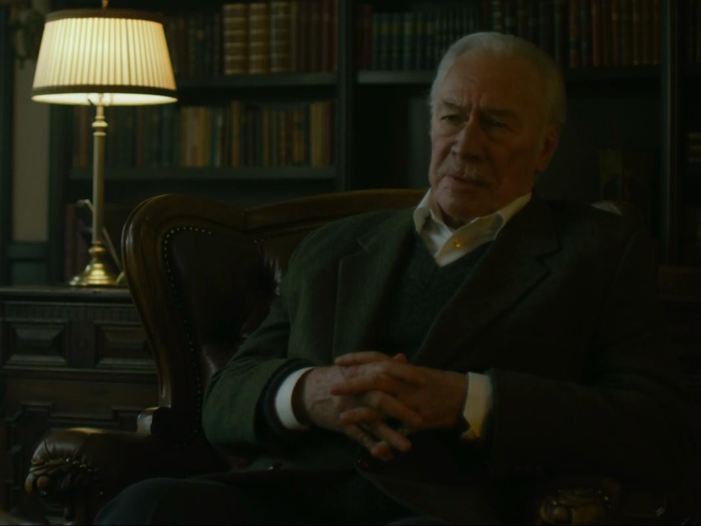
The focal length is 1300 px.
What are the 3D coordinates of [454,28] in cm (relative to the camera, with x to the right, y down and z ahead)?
(29, -65, 362)

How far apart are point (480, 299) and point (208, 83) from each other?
2.14m

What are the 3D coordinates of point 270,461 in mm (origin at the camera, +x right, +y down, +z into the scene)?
(-112, 278, 1823)

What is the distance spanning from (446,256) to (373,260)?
11cm

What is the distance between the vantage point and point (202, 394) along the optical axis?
7.21ft

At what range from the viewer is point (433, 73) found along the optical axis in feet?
11.8

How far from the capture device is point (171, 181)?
4.04 m

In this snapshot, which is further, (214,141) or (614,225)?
(214,141)

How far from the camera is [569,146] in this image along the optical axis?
12.6 ft

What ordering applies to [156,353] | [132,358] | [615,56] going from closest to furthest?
[156,353] → [132,358] → [615,56]

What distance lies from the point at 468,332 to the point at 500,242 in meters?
0.15

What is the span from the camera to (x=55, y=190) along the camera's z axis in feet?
12.6

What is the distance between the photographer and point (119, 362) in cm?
300

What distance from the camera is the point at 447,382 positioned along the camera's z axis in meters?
1.66

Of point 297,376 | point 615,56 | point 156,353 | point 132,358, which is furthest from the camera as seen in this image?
point 615,56

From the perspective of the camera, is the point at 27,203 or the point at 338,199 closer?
the point at 338,199

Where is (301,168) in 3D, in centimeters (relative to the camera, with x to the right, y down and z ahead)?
(-14, -27, 372)

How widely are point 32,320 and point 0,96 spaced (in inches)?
51.6

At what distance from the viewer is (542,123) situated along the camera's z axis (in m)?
1.92

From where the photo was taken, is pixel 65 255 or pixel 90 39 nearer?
pixel 90 39

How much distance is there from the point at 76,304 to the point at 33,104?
1317 millimetres

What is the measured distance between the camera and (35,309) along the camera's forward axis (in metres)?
3.05

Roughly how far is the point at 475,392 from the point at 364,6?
7.25ft
